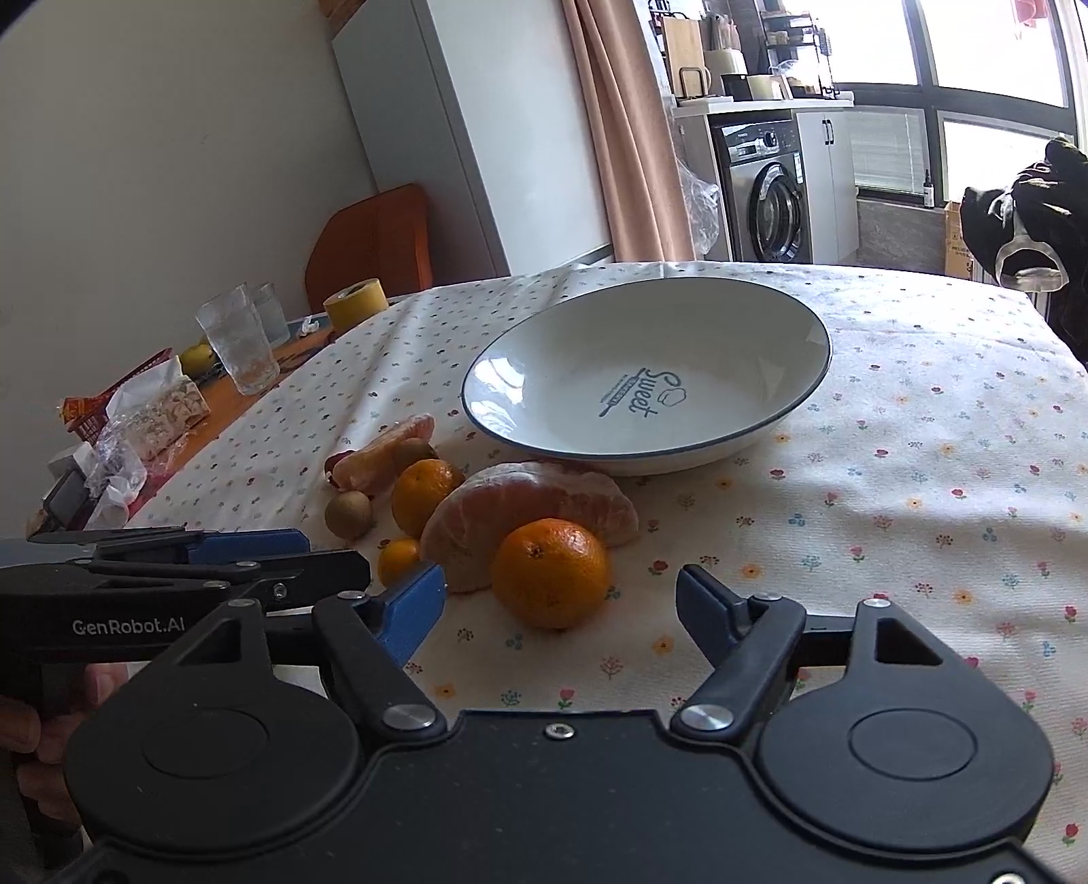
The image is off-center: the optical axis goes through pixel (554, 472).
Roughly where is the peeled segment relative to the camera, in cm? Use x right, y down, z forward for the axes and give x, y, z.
[-1.1, 2.4, 19.5]
